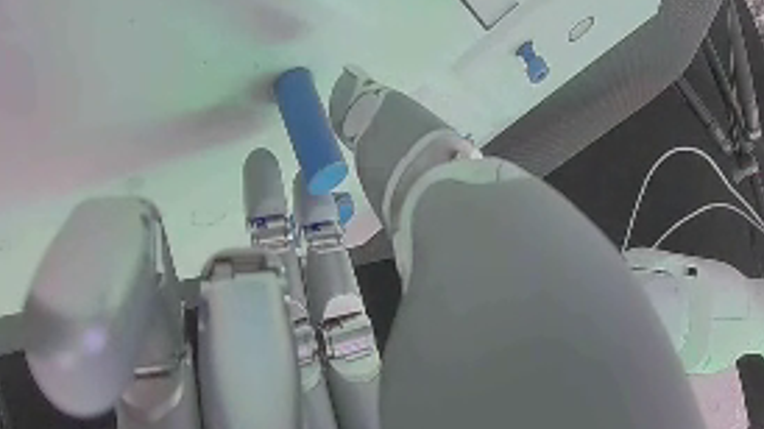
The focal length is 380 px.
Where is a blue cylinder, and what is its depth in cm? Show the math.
Position in the image: (324, 168)
Endpoints: (287, 74), (331, 188)
Size in pixels = sqrt((331 - 287)^2 + (188 - 74)^2) = 122 px
True size: about 4.0 cm
Distance = focal length * true size / size in pixels = 380 * 4.0 / 122 = 12.5 cm
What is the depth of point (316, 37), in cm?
13.8
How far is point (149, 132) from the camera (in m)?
0.12
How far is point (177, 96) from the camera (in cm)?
11.7
